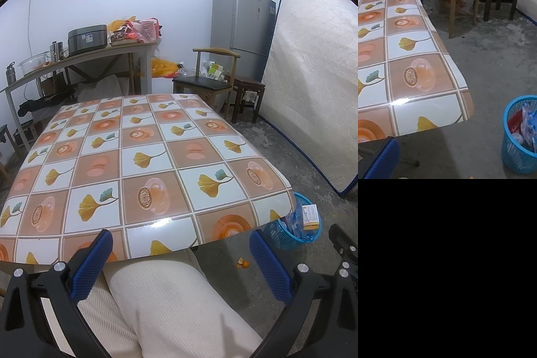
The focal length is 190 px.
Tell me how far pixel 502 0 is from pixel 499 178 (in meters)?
1.713

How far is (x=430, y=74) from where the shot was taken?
0.305 metres

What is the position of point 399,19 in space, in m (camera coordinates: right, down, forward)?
(-0.126, -0.176, 0.456)

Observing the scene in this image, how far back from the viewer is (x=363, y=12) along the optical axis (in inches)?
20.35

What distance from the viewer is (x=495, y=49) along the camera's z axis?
4.037 ft

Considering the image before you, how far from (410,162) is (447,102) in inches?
19.12

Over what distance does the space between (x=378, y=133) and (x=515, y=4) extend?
162.7 cm

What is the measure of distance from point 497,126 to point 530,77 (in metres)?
0.419

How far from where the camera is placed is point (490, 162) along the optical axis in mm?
682

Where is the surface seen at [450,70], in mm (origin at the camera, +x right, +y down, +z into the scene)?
(5, -30, 313)

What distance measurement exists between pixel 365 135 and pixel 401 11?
379 mm

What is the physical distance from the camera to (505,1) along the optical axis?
5.817 ft

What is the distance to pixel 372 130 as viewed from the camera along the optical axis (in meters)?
0.242

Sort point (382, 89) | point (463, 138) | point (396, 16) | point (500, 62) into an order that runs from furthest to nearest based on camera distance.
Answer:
point (500, 62), point (463, 138), point (396, 16), point (382, 89)

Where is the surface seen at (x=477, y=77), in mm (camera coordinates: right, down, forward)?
(164, -67, 1026)

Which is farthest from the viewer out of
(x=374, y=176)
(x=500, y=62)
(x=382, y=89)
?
(x=500, y=62)

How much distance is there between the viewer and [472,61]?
1123 millimetres

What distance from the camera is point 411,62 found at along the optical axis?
0.325 m

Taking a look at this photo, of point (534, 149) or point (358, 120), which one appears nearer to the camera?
point (358, 120)

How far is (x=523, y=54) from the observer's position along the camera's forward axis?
47.34 inches

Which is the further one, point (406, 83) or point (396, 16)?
point (396, 16)

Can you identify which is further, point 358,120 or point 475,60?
point 475,60

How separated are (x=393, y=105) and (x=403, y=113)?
18 millimetres
